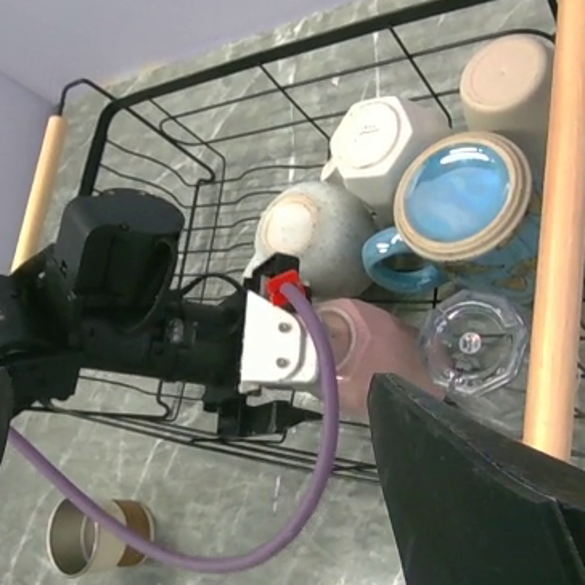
distance left right from fingers to the white mug at 315,222? Measure in millimeters. Reply in plain English.
Approximately 85 mm to the right.
distance left right from fingers to the blue mug at 465,209? Measure in millimeters. Reply in plain English.
Approximately 155 mm to the right.
How much further along its pointing direction must the tool tip go to reach the level of the blue mug at 465,209? Measure in millimeters. Reply in plain English.
Close to 202 mm.
Distance the end effector must still advance to come level with the white mug at 315,222? Measure in millimeters. Reply in plain English.
Roughly 278 mm.
